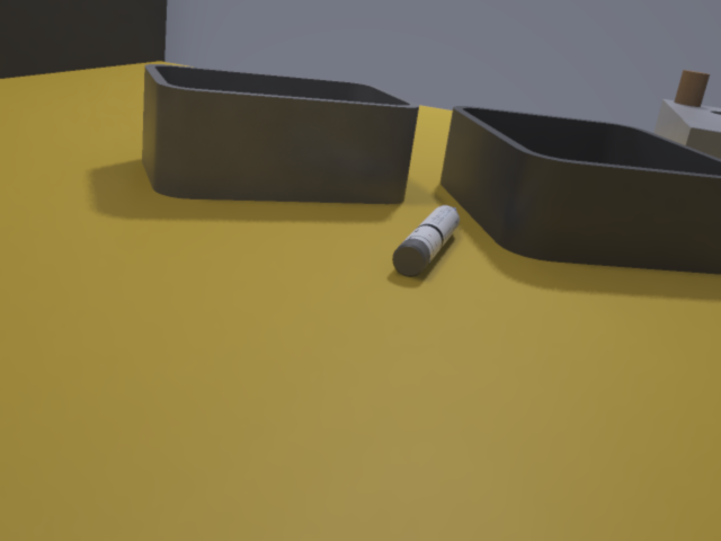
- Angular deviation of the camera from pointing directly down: 69°
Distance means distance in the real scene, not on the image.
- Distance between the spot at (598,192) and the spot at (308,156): 15.6 cm
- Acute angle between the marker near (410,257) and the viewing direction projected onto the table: 16°
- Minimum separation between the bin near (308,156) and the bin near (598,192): 3.5 cm
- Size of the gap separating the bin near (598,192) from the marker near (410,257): 1.5 cm
